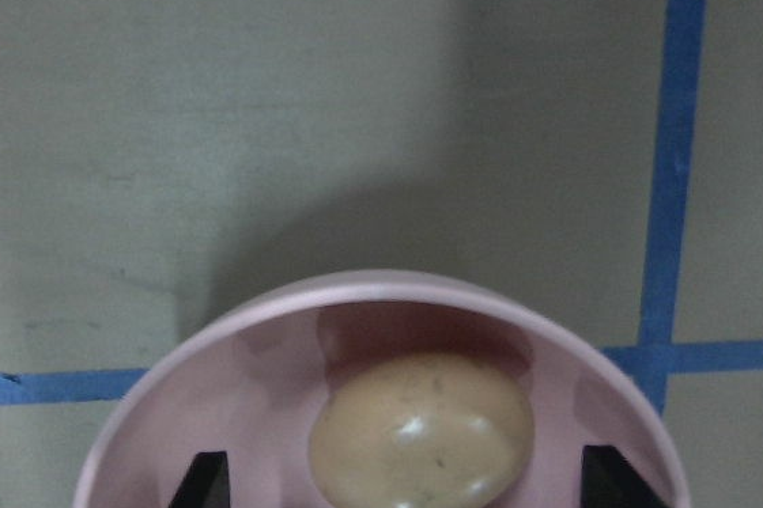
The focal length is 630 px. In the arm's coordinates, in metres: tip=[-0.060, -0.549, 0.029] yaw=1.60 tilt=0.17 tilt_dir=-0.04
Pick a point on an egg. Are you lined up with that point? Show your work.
Egg: at (420, 438)
Where the gripper would land: (400, 468)
Offset right in the picture ≈ 0.005 m
Offset up in the picture ≈ 0.008 m
Picture right, in the arm's axes = (cos(yaw), sin(yaw)) = (cos(1.60), sin(1.60)) = (-0.029, 1.000)
Picture up, in the arm's axes = (-sin(yaw), cos(yaw)) = (-1.000, -0.029)
Move = offset right × picture right + offset up × picture up = 0.005 × (-0.029, 1.000) + 0.008 × (-1.000, -0.029) = (-0.008, 0.005) m
Goal = tip + move = (-0.060, -0.549) + (-0.008, 0.005) = (-0.068, -0.544) m
Length of the move = √((-0.008)² + 0.005²) = 0.009 m
Lined up (within 0.02 m)? 0.009 < 0.02, so yes
